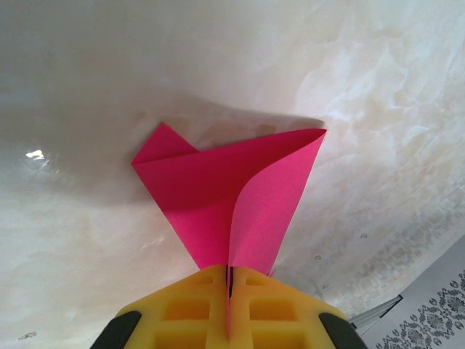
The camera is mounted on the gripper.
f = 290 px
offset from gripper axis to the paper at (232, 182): right 0.1 centimetres, up 2.7 centimetres
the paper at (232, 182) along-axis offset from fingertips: 1.8 centimetres
